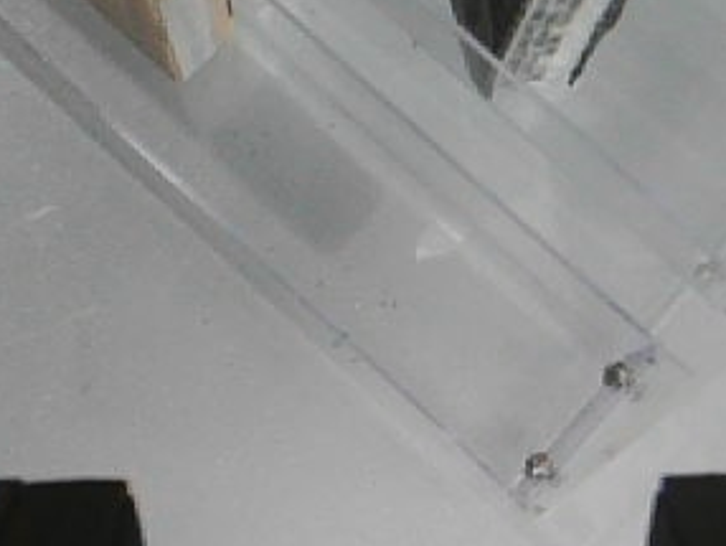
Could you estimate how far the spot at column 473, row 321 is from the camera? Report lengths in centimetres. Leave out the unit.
33.7

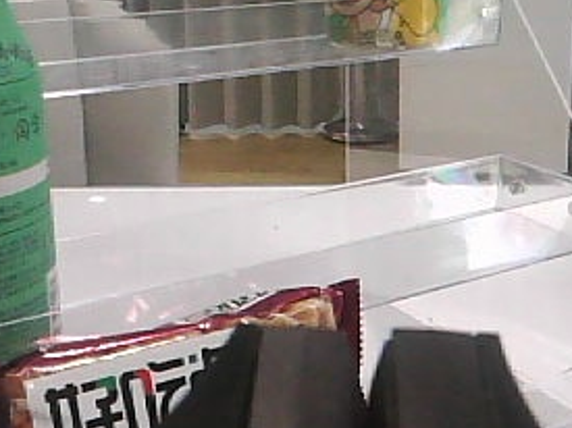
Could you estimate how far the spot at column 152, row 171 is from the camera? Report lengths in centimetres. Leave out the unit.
159.4

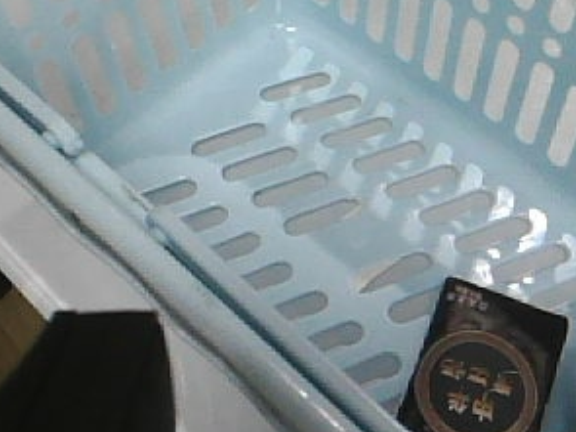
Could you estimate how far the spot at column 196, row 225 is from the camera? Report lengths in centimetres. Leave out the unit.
45.4

